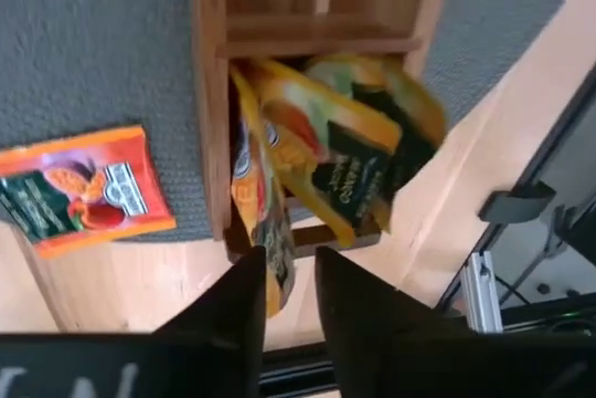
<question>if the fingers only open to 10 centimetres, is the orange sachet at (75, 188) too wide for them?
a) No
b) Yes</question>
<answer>a)</answer>
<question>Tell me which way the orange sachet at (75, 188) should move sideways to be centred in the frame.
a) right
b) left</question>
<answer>a)</answer>
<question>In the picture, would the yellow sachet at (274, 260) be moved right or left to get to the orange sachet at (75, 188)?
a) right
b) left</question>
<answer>b)</answer>
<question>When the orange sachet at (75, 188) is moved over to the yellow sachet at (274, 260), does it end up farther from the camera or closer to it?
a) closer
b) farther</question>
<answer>a)</answer>
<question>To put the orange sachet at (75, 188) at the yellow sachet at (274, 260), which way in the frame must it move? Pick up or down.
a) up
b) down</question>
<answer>b)</answer>
